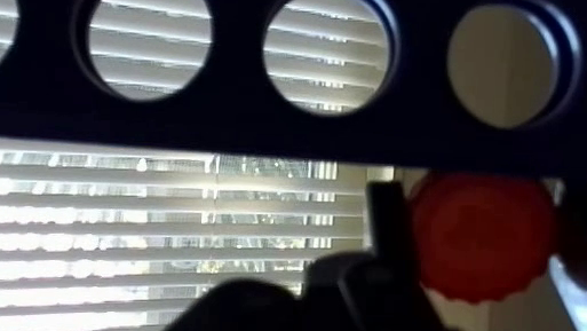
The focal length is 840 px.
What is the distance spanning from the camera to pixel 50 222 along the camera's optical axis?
0.667m

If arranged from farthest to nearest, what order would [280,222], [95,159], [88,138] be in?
[280,222] → [95,159] → [88,138]

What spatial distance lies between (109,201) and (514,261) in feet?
1.853

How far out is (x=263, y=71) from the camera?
0.153 meters

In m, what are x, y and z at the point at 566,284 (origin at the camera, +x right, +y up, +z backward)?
(0.052, -0.022, -0.158)

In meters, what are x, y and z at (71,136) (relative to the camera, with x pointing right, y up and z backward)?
(-0.040, 0.005, -0.152)

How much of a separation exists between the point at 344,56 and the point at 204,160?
0.530 feet

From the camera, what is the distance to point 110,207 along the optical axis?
0.687 metres

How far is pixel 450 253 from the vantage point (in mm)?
153

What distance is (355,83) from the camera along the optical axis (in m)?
0.770

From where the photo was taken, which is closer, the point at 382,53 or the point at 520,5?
the point at 520,5

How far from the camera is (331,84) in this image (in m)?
0.760

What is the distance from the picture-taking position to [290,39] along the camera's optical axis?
739 millimetres

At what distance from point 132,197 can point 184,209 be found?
1.83 inches

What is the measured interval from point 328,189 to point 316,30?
5.77 inches

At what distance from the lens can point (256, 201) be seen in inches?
29.28
